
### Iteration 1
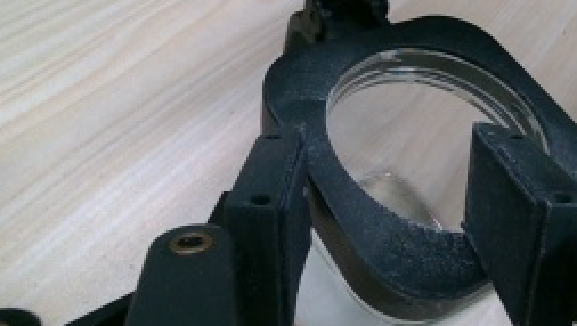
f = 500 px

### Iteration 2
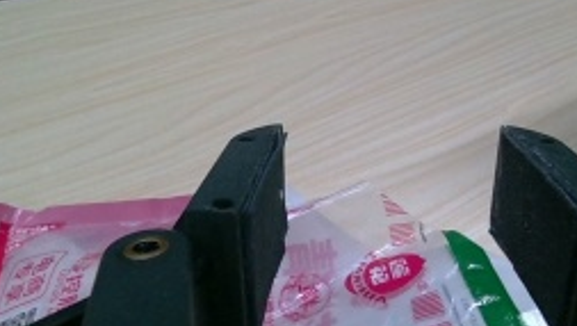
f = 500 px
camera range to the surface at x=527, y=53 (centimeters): 34.1
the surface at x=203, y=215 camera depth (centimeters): 7.7
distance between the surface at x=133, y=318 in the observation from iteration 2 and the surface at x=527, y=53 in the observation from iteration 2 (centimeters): 35.4
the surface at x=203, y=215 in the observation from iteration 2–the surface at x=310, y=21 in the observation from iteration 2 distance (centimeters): 34.0
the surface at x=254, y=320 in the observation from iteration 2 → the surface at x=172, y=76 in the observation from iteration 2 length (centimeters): 29.3
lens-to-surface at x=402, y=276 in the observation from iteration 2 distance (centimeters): 17.6
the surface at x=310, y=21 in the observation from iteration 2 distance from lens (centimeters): 39.4
